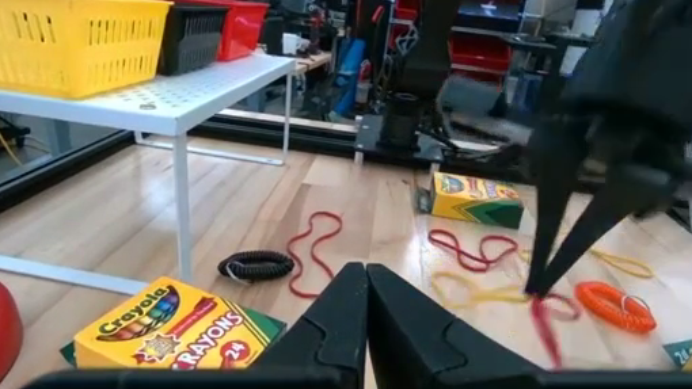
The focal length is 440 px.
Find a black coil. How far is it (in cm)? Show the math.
Pixel: (258, 264)
Endpoints: (219, 266), (293, 266)
Size in the image = 293 - 219 = 74 px
True size ≈ 5.9 cm
Depth = focal length × true size / size in the image = 440 × 5.9 / 74 = 35.1 cm
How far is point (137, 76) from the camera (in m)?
0.319
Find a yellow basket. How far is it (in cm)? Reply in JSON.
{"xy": [16, 37], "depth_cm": 24.9}
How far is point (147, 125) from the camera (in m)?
0.257
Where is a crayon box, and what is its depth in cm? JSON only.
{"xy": [177, 328], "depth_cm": 25.3}
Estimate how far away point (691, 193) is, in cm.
21.5
